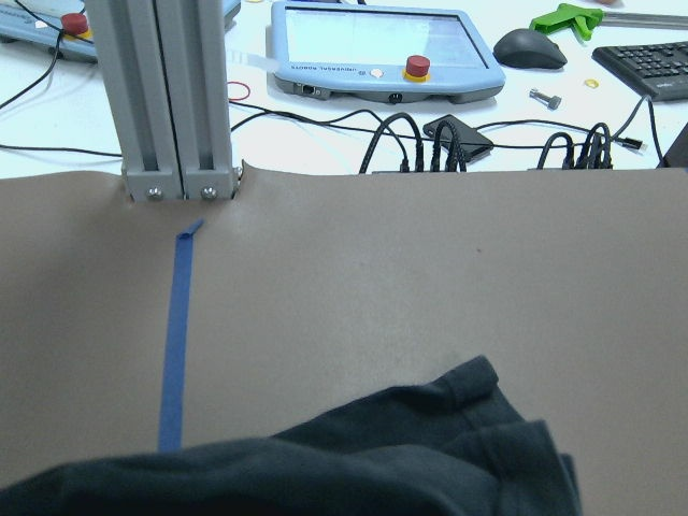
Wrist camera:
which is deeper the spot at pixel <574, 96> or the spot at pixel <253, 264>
The spot at pixel <574, 96>

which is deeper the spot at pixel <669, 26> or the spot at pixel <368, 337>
The spot at pixel <669, 26>

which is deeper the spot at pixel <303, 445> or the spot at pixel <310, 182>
The spot at pixel <310, 182>

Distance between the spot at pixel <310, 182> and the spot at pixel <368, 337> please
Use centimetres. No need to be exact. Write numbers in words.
Thirteen centimetres

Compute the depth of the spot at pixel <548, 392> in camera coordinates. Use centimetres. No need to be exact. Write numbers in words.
Twenty-six centimetres

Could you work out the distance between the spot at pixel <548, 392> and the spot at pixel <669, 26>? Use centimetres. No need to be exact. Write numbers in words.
Ninety-six centimetres

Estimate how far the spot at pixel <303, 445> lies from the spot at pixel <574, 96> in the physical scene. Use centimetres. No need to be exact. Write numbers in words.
Sixty-seven centimetres

